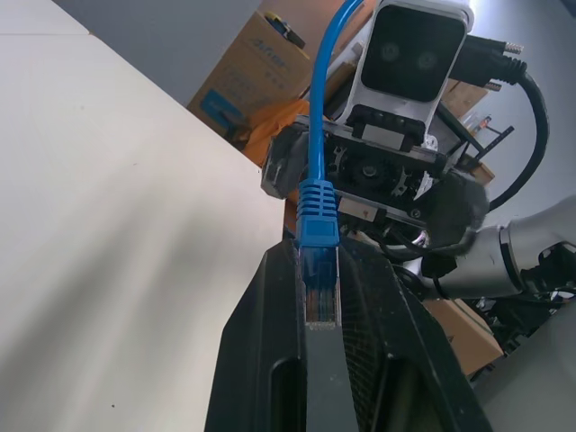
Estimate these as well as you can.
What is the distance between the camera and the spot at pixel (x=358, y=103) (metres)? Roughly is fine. 0.18
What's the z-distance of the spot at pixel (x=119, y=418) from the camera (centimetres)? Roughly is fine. 20
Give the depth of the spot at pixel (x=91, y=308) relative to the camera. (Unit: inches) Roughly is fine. 9
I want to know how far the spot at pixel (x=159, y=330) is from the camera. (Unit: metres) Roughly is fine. 0.25
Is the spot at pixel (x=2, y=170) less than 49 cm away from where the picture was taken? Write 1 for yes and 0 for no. 1
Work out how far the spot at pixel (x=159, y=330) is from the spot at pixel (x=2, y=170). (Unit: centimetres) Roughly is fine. 16
